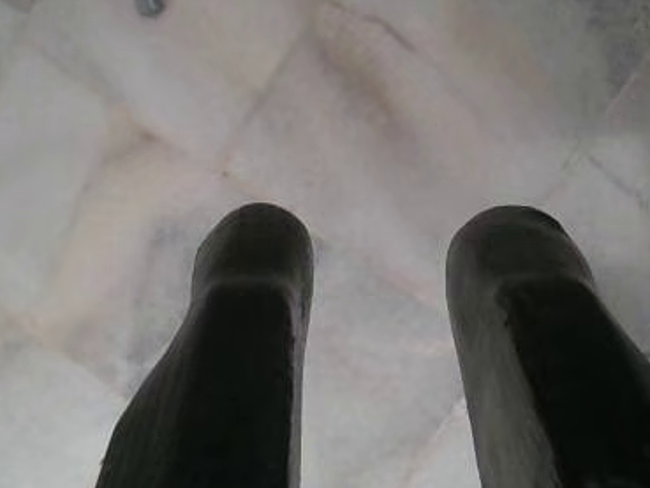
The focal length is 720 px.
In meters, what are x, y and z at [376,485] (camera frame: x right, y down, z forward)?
(0.045, 0.215, 0.658)

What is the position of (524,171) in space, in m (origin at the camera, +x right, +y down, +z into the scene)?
(0.169, -0.061, 0.616)

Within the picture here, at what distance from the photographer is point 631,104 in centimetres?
59.6

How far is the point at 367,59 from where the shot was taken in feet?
2.102

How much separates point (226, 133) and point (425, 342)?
0.860 feet

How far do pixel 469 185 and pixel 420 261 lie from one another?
7.8 cm

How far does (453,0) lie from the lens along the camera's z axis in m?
0.623

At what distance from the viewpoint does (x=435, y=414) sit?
64.3 cm

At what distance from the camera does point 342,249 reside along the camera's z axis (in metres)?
0.653

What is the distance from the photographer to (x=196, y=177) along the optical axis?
68.0cm

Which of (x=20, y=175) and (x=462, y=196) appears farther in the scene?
(x=20, y=175)

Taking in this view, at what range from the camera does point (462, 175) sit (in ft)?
2.056

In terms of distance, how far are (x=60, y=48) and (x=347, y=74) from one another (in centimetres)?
29.1

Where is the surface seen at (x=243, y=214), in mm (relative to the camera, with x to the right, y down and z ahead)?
(-12, -4, 108)

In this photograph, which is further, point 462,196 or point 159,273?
point 159,273

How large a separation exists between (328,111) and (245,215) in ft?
1.821

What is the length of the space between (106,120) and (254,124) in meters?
0.151

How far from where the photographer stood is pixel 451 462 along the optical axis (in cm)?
64.2

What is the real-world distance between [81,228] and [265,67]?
0.239 metres

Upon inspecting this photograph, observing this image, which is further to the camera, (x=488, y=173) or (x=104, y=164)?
(x=104, y=164)

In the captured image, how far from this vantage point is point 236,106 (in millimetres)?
668
